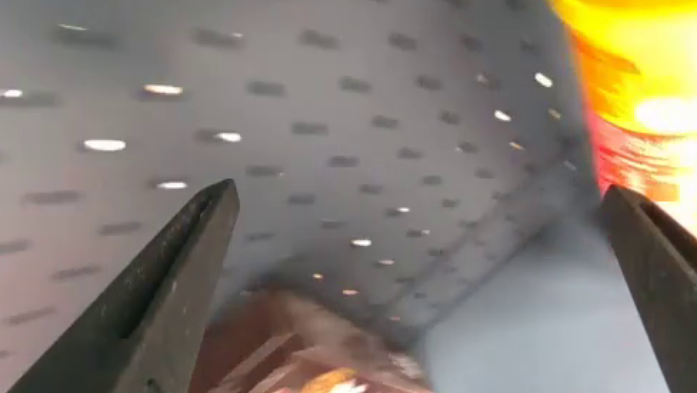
In camera coordinates, the point at 250,90 has a depth of 18.1 centimeters.
Measured from the camera, the point at 473,50 is 21.8 centimeters away.
The distance between the lens and the point at 507,266 is 32.5 centimeters.
